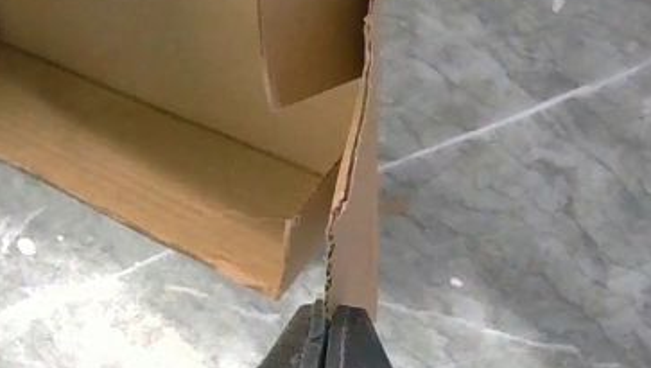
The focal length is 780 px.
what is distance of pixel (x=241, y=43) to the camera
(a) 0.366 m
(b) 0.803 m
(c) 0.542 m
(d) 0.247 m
(d) 0.247 m
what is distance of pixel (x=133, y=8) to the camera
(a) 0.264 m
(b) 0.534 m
(a) 0.264 m
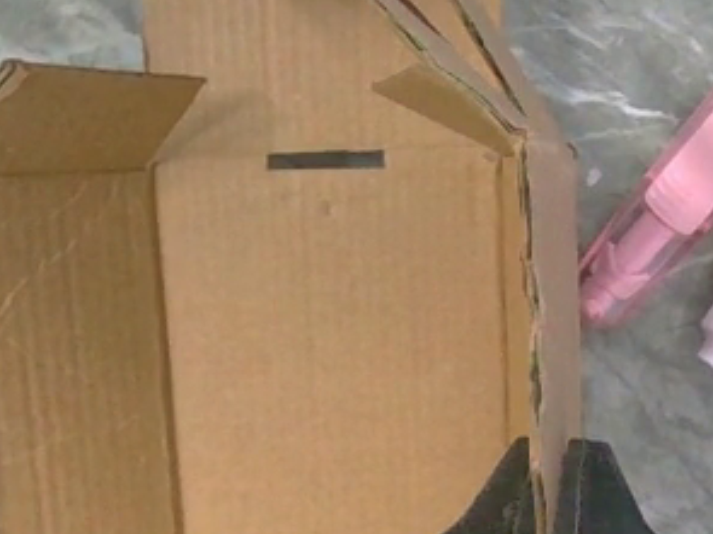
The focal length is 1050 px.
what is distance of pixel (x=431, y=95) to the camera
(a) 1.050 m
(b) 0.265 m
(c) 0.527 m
(b) 0.265 m
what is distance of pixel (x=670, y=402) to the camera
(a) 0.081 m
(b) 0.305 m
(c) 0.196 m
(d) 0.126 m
(b) 0.305 m
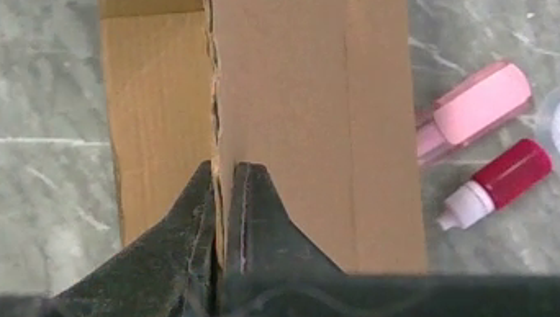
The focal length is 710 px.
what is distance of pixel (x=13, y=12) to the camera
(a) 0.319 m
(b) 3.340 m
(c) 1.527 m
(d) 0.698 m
(a) 0.319 m
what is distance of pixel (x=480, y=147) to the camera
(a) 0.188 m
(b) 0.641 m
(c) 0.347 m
(c) 0.347 m
